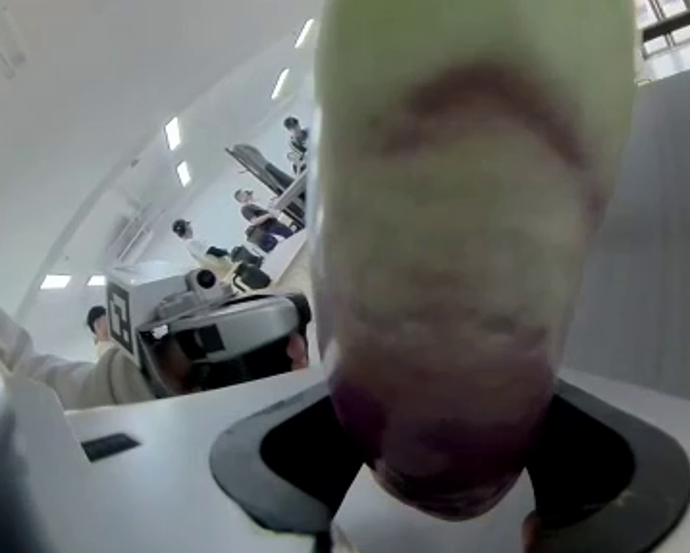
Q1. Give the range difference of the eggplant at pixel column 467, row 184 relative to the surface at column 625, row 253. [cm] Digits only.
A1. -17.7

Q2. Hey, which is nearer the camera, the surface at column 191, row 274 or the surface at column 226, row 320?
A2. surface at column 226, row 320

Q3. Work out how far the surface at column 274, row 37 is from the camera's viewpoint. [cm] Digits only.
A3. 254.0

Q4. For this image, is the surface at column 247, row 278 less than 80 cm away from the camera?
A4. No

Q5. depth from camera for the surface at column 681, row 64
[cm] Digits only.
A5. 216.5

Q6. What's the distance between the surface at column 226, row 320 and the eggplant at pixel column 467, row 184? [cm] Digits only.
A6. 19.5

